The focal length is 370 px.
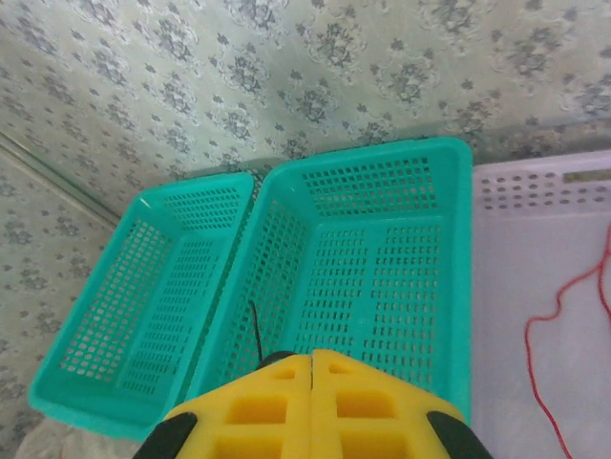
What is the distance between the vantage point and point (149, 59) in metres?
0.45

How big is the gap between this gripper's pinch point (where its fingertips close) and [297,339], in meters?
0.39

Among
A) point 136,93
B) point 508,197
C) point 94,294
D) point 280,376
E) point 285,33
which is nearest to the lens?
point 280,376

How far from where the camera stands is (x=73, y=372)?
52.0cm

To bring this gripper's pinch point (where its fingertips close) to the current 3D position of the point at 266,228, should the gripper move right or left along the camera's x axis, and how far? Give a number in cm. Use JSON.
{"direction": "left", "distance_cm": 5.3}

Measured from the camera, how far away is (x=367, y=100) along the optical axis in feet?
1.41

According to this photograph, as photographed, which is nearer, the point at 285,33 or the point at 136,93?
the point at 285,33

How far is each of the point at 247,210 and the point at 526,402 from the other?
1.212 ft

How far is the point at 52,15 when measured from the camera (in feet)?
1.38

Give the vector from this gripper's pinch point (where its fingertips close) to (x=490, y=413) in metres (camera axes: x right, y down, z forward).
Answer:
(0.167, 0.133, 0.246)

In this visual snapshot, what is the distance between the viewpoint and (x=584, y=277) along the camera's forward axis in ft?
1.20

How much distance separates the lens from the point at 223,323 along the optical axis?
40.7 centimetres

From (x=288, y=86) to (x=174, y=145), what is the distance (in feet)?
0.77

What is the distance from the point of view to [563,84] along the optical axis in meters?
0.36

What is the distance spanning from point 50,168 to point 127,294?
304mm

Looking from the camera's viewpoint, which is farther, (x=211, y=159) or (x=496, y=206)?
(x=211, y=159)

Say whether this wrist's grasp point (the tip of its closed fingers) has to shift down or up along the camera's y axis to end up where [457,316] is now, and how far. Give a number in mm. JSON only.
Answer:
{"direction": "down", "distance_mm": 34}

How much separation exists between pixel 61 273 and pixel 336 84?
2.095 feet

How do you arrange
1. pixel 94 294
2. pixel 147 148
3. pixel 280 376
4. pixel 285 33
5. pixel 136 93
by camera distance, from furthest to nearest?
pixel 147 148, pixel 94 294, pixel 136 93, pixel 285 33, pixel 280 376

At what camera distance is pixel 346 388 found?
2.83 inches

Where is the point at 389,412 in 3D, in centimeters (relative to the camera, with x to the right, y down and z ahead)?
(1.5, 3.4, 6.9)

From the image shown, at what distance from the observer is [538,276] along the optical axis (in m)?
0.38

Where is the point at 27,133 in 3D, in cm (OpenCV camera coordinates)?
(-47.8, -16.5, 63.1)

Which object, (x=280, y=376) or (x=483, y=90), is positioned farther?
(x=483, y=90)

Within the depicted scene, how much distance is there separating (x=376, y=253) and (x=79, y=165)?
0.57 m

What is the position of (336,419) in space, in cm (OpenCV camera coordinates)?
(0.5, 3.1, 6.2)

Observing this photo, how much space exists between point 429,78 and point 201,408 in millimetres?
402
